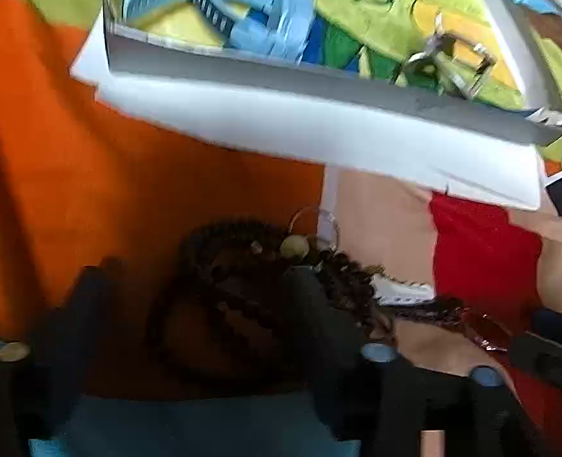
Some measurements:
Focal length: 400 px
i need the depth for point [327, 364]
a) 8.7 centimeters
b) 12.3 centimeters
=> a
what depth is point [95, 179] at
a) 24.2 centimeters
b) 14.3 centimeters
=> b
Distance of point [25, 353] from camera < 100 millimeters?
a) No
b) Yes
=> b
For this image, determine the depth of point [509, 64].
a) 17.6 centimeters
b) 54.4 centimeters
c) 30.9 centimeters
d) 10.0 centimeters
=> c
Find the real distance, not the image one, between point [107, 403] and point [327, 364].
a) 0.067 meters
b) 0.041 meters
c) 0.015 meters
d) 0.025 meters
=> a
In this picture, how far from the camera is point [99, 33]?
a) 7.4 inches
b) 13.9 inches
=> a
